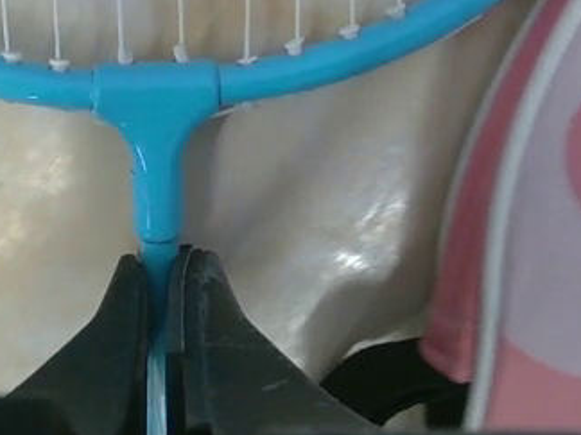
i need the depth for the spot at (515, 382) 137 millimetres, roughly.
How far back from the lens is the spot at (97, 342)? I'd estimate 100 millimetres.
Say how far the spot at (246, 392) is from the spot at (171, 63). It comes to 65 millimetres.
